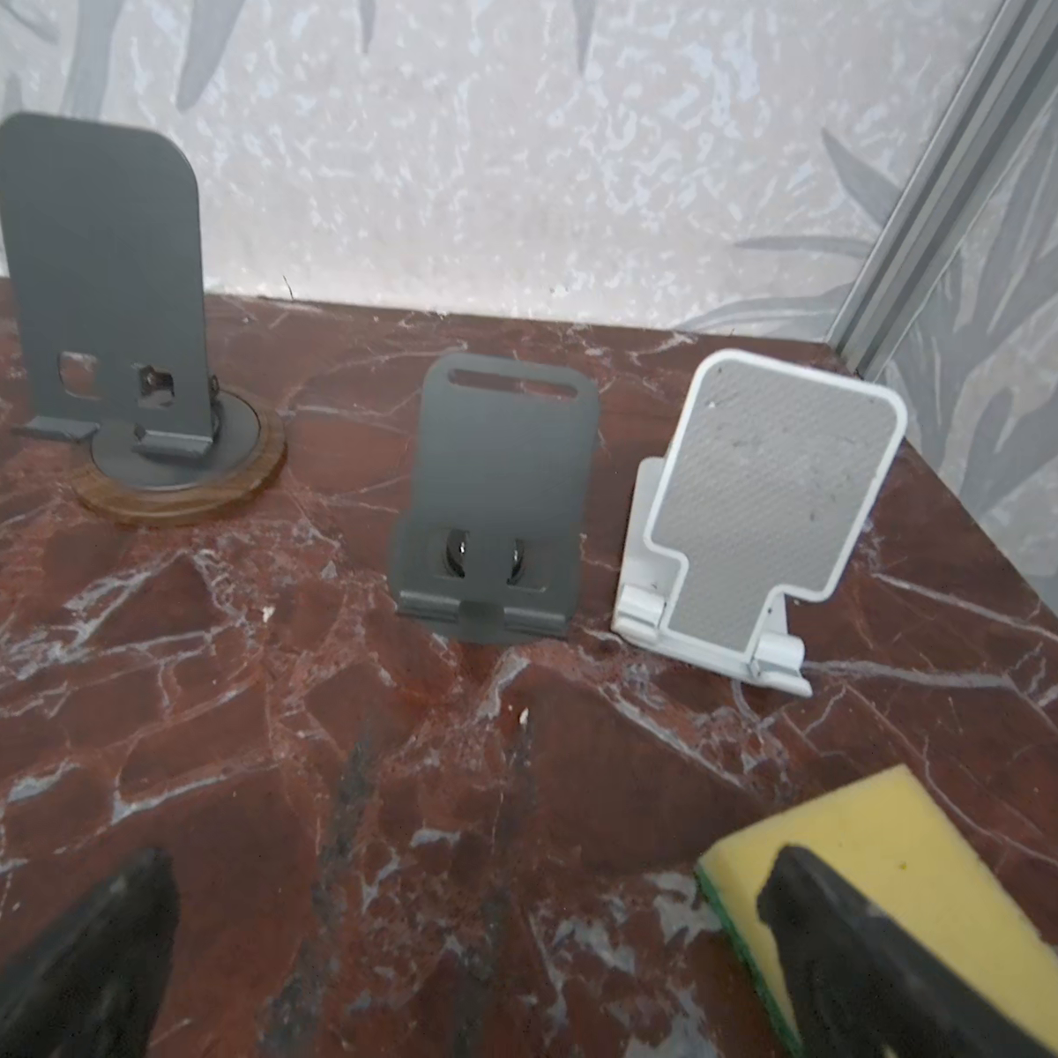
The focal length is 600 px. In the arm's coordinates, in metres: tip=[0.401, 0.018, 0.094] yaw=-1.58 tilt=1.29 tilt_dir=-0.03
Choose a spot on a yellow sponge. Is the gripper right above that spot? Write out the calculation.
Yellow sponge: at (911, 852)
Going straight down, the gripper lands at: (429, 1006)
Offset right in the picture: about 0.133 m
Offset up in the picture: about 0.030 m
Picture right, in the arm's axes = (cos(yaw), sin(yaw)) = (cos(-1.58), sin(-1.58)) = (-0.009, -1.000)
Picture up, in the arm's axes = (-sin(yaw), cos(yaw)) = (1.000, -0.009)
Move = offset right * picture right + offset up * picture up = 0.133 * (-0.009, -1.000) + 0.030 * (1.000, -0.009) = (0.029, -0.133) m
Target = tip + move = (0.401, 0.018) + (0.029, -0.133) = (0.430, -0.115) m
Length of the move = sqrt(0.029^2 + (-0.133)^2) = 0.136 m
Lined up (within 0.02 m)? 0.136 >= 0.02, so no
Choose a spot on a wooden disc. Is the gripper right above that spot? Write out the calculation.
Wooden disc: at (182, 502)
Going straight down, the gripper lands at: (429, 1006)
Offset right in the picture: about -0.110 m
Offset up in the picture: about 0.159 m
Picture right, in the arm's axes = (cos(yaw), sin(yaw)) = (cos(-1.58), sin(-1.58)) = (-0.009, -1.000)
Picture up, in the arm's axes = (-sin(yaw), cos(yaw)) = (1.000, -0.009)
Move = offset right * picture right + offset up * picture up = -0.110 * (-0.009, -1.000) + 0.159 * (1.000, -0.009) = (0.160, 0.109) m
Target = tip + move = (0.401, 0.018) + (0.160, 0.109) = (0.561, 0.127) m
Length of the move = sqrt(0.160^2 + 0.109^2) = 0.194 m
Lined up (within 0.02 m)? 0.194 >= 0.02, so no
